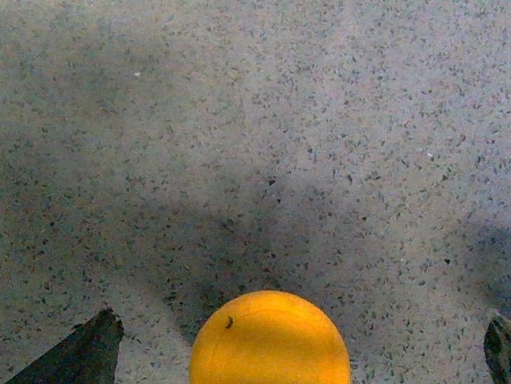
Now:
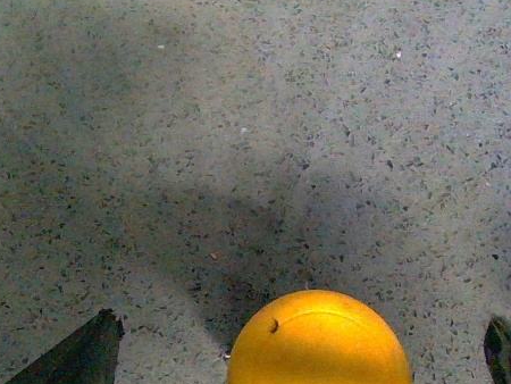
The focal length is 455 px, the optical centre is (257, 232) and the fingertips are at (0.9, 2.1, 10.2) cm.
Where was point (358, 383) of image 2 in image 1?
[302, 369]
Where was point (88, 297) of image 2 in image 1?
[70, 308]
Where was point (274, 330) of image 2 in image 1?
[228, 325]
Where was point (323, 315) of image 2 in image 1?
[271, 311]
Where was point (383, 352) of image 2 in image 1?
[324, 342]
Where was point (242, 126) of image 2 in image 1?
[213, 146]
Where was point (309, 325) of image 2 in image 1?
[259, 321]
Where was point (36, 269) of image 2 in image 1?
[21, 283]
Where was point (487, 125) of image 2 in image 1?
[438, 141]
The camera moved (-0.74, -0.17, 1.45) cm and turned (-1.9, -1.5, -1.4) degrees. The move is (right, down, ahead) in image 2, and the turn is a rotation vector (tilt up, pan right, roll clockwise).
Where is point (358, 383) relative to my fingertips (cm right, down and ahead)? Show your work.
In image 1: (302, 369)
Lens distortion: small
Corrected for the turn = (302, 369) rotated by (1.9, 1.5, 1.4) degrees = (310, 354)
Parallax in x = 310 - 358 = -48 px
Pixels from centre = 310 - 257 = 53 px
Depth = (focal length * move right - pixels from centre * move ahead) / parallax = (455 * (-0.74) - 53 * 1.45) / (-48) = (-336.7 - 76.85) / (-48) = -413.55 / (-48) = 8.6 cm
Right of the camera = (x - centre x) * depth / focal length = (358 - 257) * 8.6 / 455 = 1.9 cm
Down from the camera = (y - centre y) * depth / focal length = (383 - 232) * 8.6 / 455 = 2.9 cm
Offset = (right, down, depth) - fingertips = (1.9, 2.9, 8.6) - (0.9, 2.1, 10.2) = (1.0, 0.8, -1.6) cm
Would closing now pinch that exact spot? yes
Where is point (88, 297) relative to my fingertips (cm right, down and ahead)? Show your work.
In image 1: (70, 308)
Lens distortion: small
Corrected for the turn = (70, 308) rotated by (1.9, 1.5, 1.4) degrees = (83, 288)
Parallax in y = 288 - 297 = -9 px, too small to triangulate
Depth ~ 16.9 cm
Right of the camera = (x - centre x) * depth / focal length = (88 - 257) * 16.9 / 455 = -6.3 cm
Down from the camera = (y - centre y) * depth / focal length = (297 - 232) * 16.9 / 455 = 2.4 cm
Offset = (right, down, depth) - fingertips = (-6.3, 2.4, 16.9) - (0.9, 2.1, 10.2) = (-7.2, 0.3, 6.7) cm
Would closing now pinch that exact spot? no
